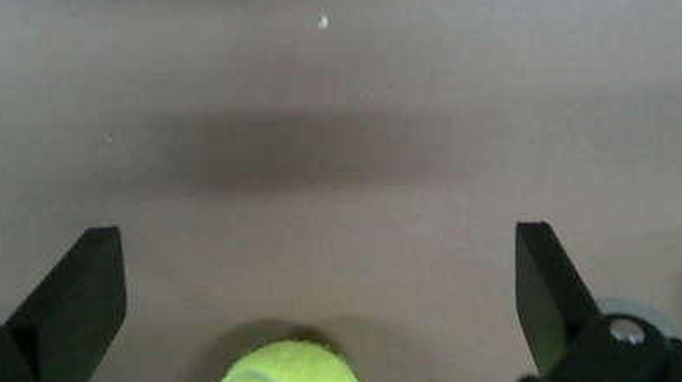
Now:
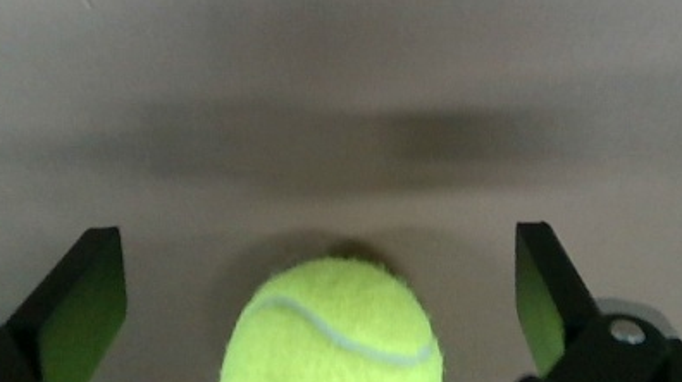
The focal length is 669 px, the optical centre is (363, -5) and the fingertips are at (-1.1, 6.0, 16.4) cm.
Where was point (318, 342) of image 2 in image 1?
out of view
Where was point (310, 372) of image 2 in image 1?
out of view
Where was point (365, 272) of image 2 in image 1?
[316, 351]
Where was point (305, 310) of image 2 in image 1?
[271, 379]
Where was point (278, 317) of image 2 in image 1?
out of view
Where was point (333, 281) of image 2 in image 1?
[292, 356]
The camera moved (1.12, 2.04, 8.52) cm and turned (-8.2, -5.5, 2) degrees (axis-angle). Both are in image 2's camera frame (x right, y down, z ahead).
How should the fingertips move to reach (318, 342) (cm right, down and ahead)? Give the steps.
Match in image 1: out of view, so can't triangulate
Estimated depth ~ 18.3 cm
Right of the camera = (x - centre x) * depth / focal length = (318 - 363) * 18.3 / 669 = -1.2 cm
Down from the camera = (y - centre y) * depth / focal length = (342 - (-5)) * 18.3 / 669 = 9.5 cm
From the fingertips = (right, down, depth) - fingertips = (-1.2, 9.5, 18.3) - (-1.1, 6.0, 16.4) = (-0.1, 3.5, 1.9) cm
If I closed now, would that point be between the fingertips? no
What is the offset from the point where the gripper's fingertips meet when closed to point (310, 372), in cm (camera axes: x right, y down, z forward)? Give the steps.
Match in image 1: out of view, so can't triangulate
Estimated depth ~ 17.9 cm
Right of the camera = (x - centre x) * depth / focal length = (310 - 363) * 17.9 / 669 = -1.4 cm
Down from the camera = (y - centre y) * depth / focal length = (372 - (-5)) * 17.9 / 669 = 10.1 cm
From the fingertips = (right, down, depth) - fingertips = (-1.4, 10.1, 17.9) - (-1.1, 6.0, 16.4) = (-0.3, 4.1, 1.5) cm
If I closed now, would that point be between the fingertips? no
